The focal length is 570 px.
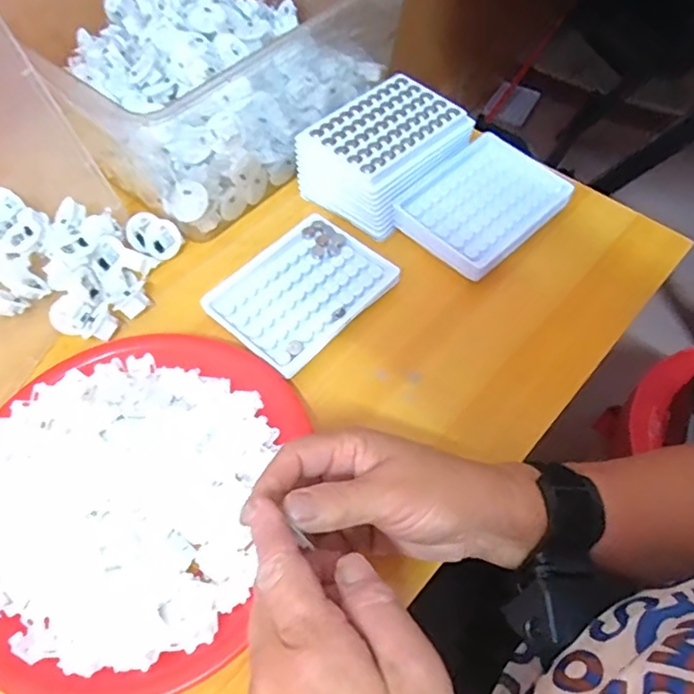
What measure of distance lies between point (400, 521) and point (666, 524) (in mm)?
153

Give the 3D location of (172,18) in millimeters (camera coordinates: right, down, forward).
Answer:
(-163, -308, 537)

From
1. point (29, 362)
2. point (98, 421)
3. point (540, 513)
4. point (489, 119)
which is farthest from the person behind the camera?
point (489, 119)

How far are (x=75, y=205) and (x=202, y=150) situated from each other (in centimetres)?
11.5

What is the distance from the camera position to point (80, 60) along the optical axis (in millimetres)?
521

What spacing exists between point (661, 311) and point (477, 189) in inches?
26.95

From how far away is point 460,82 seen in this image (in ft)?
3.988

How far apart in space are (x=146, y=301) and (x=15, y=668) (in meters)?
0.253

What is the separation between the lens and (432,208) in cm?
48.0

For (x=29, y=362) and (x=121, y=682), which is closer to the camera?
(x=121, y=682)

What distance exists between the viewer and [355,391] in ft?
1.353

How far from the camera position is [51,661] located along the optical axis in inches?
12.42

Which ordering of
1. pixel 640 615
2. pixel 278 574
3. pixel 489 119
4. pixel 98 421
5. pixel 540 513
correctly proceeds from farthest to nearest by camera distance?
pixel 489 119, pixel 98 421, pixel 540 513, pixel 640 615, pixel 278 574

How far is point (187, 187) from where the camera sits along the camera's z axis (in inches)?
18.33

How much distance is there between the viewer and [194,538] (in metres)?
0.357

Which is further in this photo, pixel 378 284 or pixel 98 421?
pixel 378 284

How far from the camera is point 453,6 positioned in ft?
4.249

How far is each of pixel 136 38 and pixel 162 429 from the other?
38.7 cm

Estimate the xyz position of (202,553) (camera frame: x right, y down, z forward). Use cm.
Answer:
(-8.9, 12.6, 35.1)

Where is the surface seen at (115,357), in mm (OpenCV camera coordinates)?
(-167, 7, 415)

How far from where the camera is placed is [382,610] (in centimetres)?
23.4

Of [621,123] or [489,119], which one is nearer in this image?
[621,123]

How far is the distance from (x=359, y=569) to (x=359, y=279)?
0.254m
